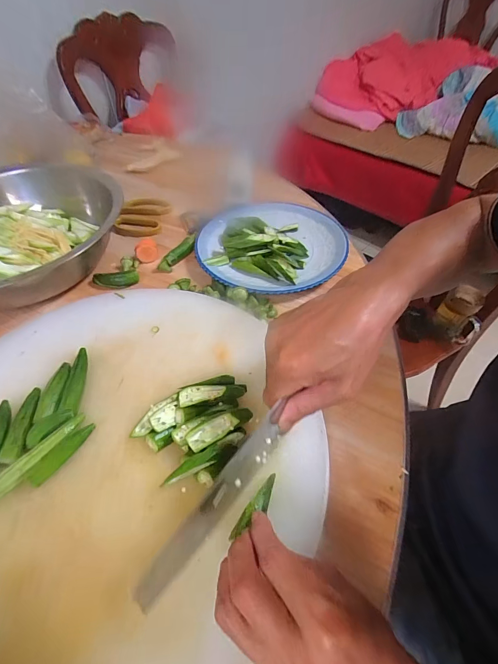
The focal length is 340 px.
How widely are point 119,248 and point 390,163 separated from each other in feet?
4.298

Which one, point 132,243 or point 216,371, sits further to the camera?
point 132,243

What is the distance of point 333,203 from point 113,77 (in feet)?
3.217

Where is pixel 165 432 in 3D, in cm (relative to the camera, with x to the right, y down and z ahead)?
(-8.0, 9.7, 32.7)

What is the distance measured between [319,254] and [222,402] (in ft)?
1.012

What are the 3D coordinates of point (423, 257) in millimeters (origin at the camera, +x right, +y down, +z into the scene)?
(162, -69, 314)

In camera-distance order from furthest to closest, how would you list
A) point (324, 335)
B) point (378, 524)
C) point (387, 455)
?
point (387, 455) → point (378, 524) → point (324, 335)

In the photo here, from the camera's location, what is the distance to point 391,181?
4.754 ft

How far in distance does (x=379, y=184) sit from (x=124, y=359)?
4.780ft

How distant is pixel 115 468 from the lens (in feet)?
1.042

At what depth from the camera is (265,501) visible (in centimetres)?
28.5

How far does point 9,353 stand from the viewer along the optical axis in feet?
1.323

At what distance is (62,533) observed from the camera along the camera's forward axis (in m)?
0.280

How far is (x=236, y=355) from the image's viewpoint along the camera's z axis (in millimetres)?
398

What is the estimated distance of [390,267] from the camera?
0.291 m

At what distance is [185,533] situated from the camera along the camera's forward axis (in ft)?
0.920

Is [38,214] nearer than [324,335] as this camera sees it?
No

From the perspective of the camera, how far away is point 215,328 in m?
0.424

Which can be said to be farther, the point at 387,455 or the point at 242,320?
the point at 242,320

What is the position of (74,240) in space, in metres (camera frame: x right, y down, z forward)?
(-0.272, -0.143, 0.528)

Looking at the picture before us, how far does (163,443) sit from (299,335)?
17.2cm

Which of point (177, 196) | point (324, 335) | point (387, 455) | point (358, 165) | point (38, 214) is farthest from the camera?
point (358, 165)

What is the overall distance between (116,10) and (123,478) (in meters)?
1.249
